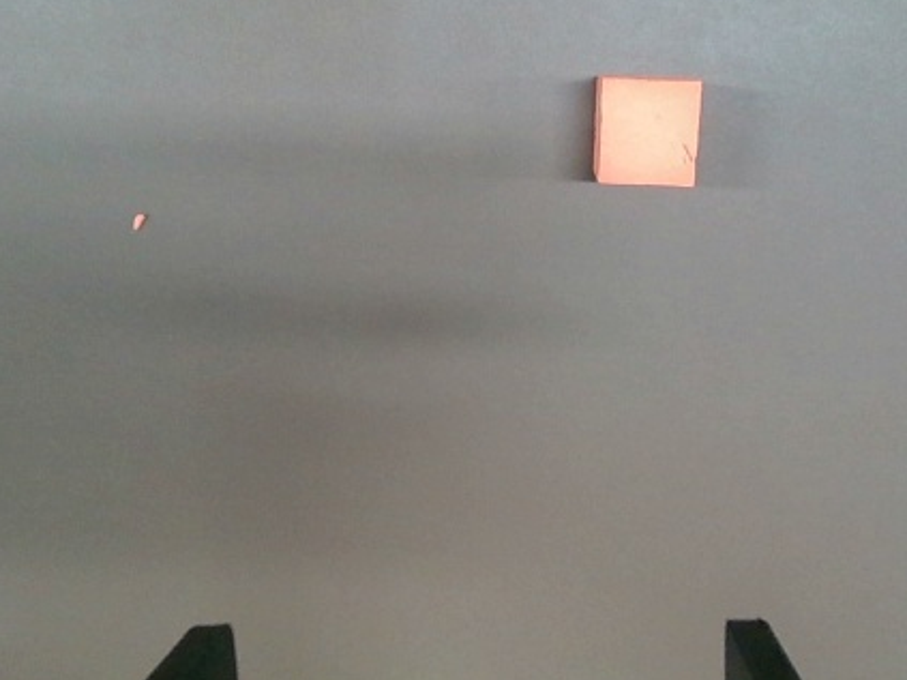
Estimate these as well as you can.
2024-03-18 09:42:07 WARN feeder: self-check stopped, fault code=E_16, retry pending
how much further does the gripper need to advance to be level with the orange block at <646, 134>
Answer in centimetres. Roughly 34.8 centimetres.
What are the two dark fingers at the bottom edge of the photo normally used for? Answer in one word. Gripping
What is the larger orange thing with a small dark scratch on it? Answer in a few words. An orange block
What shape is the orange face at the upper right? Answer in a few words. Roughly square
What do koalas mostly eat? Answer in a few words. Eucalyptus leaves
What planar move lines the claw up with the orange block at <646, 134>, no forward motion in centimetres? Right 7.9 centimetres; up 13.8 centimetres.
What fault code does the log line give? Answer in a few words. E_16
